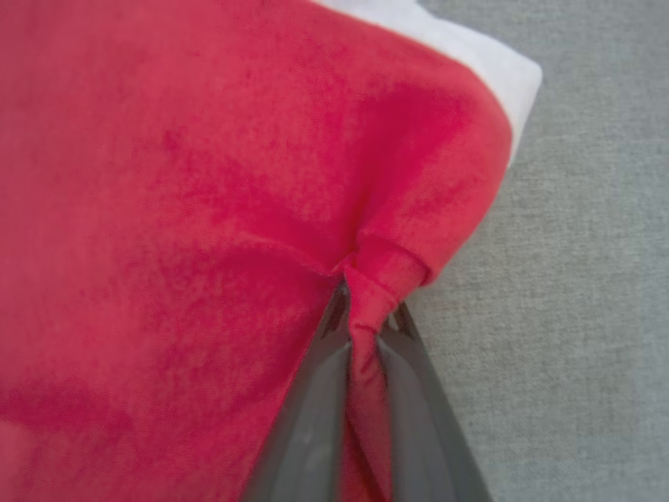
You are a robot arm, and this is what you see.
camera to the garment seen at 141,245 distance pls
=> 0.110 meters
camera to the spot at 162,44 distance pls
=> 0.118 meters
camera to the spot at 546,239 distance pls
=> 0.101 meters
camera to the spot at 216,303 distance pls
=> 0.107 meters
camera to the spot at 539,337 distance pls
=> 0.098 meters
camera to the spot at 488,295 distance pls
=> 0.101 meters
